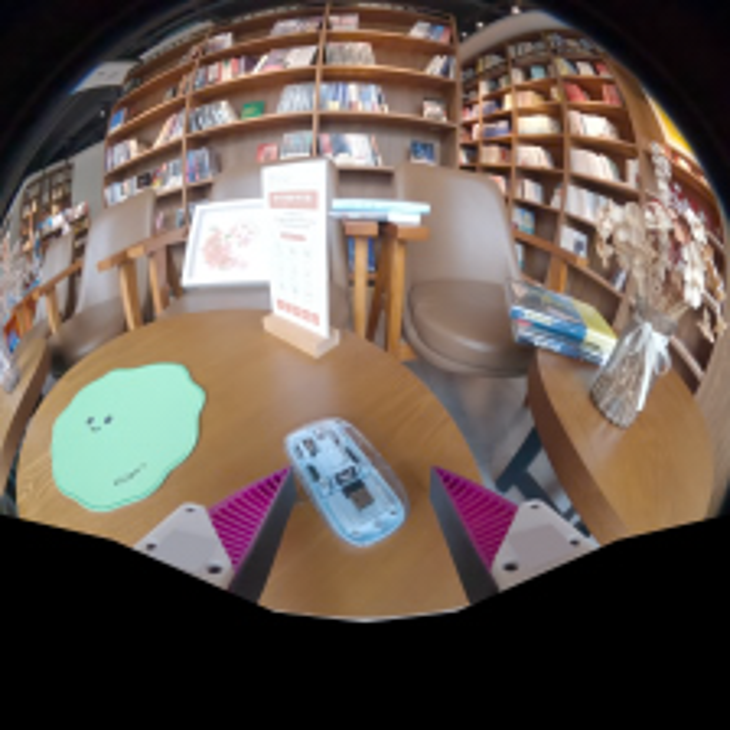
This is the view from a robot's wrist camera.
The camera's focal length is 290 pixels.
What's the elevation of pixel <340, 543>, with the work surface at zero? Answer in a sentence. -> It's 0 mm up.
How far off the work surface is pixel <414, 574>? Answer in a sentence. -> It's 0 mm up.
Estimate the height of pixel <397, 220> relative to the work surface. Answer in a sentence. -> It's 109 mm up.
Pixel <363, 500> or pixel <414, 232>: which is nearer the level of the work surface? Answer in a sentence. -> It's pixel <363, 500>.
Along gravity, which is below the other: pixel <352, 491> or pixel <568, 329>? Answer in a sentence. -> Pixel <352, 491> is lower.
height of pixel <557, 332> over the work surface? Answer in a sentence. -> It's 27 mm up.
